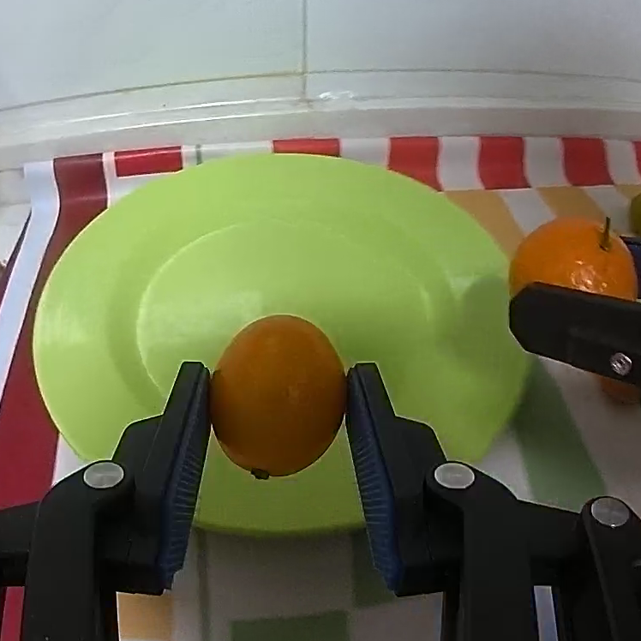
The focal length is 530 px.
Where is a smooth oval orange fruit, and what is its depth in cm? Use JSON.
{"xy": [278, 393], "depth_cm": 10.9}
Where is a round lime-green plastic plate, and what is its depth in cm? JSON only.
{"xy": [284, 245], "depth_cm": 27.2}
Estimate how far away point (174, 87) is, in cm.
30.3
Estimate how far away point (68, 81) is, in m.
0.289
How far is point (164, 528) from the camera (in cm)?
6.9
